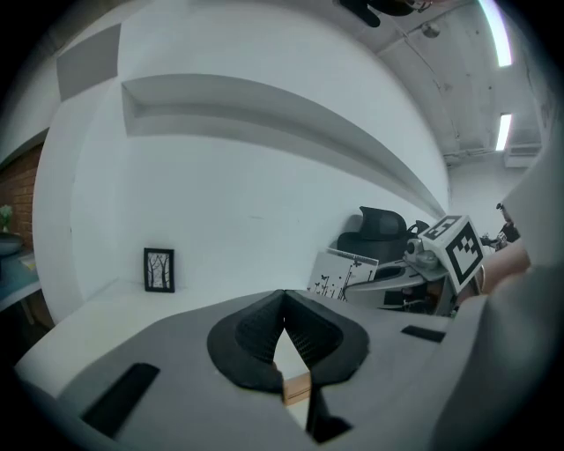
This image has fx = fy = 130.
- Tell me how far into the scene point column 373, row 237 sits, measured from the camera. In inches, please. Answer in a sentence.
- Point column 373, row 237 sits 24.1 inches from the camera.
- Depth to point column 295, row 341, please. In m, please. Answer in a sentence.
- The camera sees point column 295, row 341 at a depth of 0.085 meters.
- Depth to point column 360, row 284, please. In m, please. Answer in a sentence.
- The distance between the lens and point column 360, row 284 is 0.154 meters.
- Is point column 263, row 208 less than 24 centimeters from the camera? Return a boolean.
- false
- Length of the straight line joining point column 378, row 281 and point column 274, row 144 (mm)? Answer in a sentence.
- The estimated distance from point column 274, row 144 to point column 378, row 281 is 559 millimeters.
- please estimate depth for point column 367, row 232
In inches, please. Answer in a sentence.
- The depth of point column 367, row 232 is 23.0 inches.
